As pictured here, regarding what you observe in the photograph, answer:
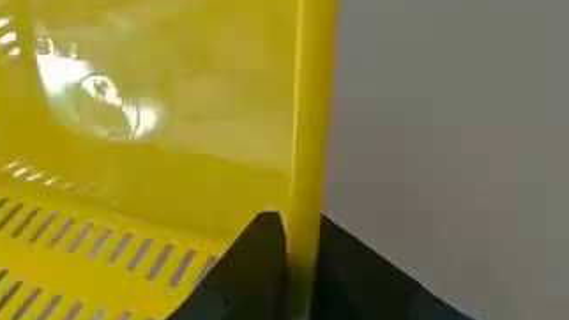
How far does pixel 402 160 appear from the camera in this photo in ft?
1.149

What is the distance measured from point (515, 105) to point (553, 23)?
0.157 feet

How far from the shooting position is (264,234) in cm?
9.5

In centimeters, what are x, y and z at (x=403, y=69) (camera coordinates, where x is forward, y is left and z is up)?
(35.3, -7.2, 5.5)

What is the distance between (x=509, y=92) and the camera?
0.326 metres

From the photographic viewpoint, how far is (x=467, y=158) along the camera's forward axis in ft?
1.095

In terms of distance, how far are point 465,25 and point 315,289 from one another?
0.937 ft

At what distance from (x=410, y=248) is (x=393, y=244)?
0.011 meters

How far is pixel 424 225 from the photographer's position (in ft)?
1.120

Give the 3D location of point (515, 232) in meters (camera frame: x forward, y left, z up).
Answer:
(0.320, -0.124, -0.039)

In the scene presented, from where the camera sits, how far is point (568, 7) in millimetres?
316

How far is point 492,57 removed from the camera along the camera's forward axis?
13.02 inches

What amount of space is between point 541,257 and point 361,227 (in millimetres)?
99

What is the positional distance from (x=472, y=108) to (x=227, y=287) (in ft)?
0.942

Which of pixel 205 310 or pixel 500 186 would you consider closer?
pixel 205 310

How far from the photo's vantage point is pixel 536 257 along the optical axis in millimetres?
315

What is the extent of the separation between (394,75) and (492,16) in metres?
0.063

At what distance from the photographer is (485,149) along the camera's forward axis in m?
0.330

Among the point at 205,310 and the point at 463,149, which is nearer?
the point at 205,310

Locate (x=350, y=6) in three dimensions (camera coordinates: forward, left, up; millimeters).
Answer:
(372, -42, 100)
